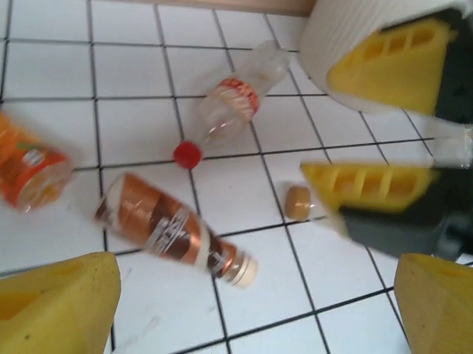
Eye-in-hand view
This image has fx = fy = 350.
Suppose someone rolled the orange bottle at pixel <12, 162> directly at the brown-label bottle at pixel <169, 231>. Would it head toward the right or left of the photo? right
Sweeping your gaze down the frame from its upper edge, which would you notice first, the red cap at pixel <188, 155> or the brown-label bottle at pixel <169, 231>? the red cap
If the robot visits the brown-label bottle at pixel <169, 231> first and then the orange bottle at pixel <12, 162>, which way does it travel between them, left or right? left
Split the photo with one vertical cut so the brown cap at pixel <299, 202> and the red cap at pixel <188, 155> land in different parts: is the red cap at pixel <188, 155> in the left or right part? left
A horizontal scan of the image sees the brown cap at pixel <299, 202> before the red cap at pixel <188, 155>. At which edge, right or left, does the scan finish? left
